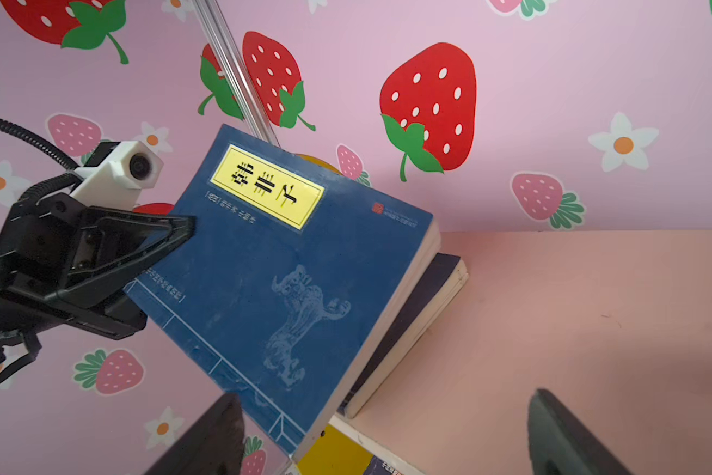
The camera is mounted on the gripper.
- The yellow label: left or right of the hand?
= left
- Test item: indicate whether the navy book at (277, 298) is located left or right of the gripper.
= left
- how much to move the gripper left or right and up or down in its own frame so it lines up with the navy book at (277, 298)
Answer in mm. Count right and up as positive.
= [-59, -48]
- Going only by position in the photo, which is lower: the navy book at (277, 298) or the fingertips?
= the fingertips
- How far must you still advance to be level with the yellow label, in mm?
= 174
